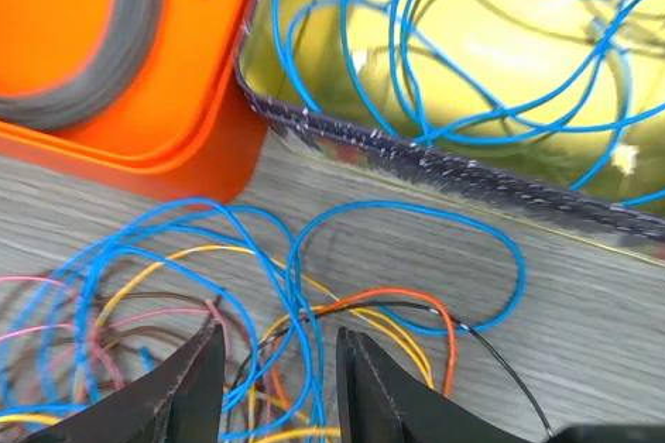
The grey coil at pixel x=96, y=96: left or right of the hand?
left
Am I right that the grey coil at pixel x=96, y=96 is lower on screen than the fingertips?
no
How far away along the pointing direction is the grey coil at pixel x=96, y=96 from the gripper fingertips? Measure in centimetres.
12.6 centimetres
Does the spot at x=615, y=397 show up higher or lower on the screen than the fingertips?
lower
